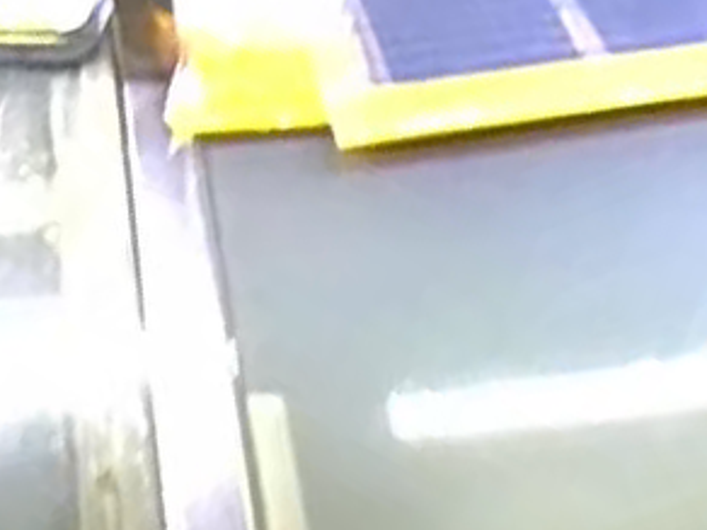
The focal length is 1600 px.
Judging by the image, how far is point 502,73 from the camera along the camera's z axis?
73.2 cm

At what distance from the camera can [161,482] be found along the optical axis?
0.571 metres

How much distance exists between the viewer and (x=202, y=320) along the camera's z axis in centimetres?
62.8

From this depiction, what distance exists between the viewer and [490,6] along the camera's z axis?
0.761 meters

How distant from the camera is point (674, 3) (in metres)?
0.762

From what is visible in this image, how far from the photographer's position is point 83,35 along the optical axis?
74.4 cm

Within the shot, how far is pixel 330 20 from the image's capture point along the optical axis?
2.492ft

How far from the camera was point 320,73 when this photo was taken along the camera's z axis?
732 millimetres

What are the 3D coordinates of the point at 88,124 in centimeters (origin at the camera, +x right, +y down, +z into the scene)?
(-12.0, -6.4, 71.9)

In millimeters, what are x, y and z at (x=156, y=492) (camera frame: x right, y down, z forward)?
(-70, 81, 567)

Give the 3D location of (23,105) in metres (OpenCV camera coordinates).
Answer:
(-0.156, -0.075, 0.746)

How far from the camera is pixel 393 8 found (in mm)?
764
